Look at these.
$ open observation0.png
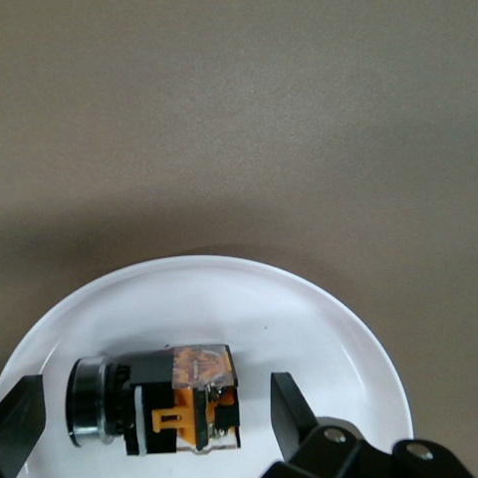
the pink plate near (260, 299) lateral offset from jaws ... right: 4.4 cm
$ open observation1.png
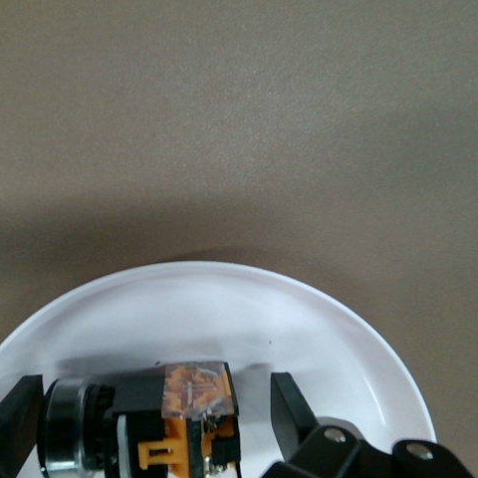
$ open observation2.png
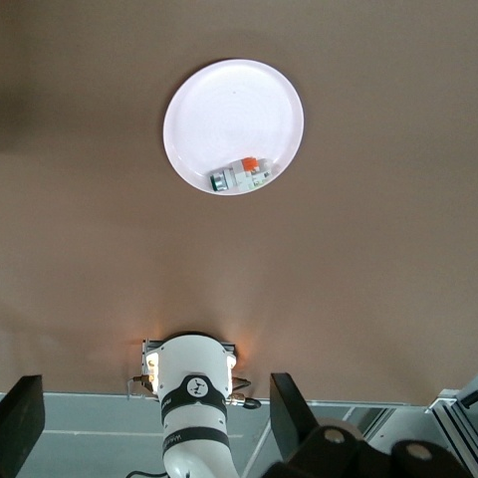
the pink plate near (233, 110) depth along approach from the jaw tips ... 36.2 cm
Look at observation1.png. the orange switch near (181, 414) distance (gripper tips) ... 4.3 cm
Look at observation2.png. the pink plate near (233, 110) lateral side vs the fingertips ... right
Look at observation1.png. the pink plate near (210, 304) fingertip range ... 4.7 cm
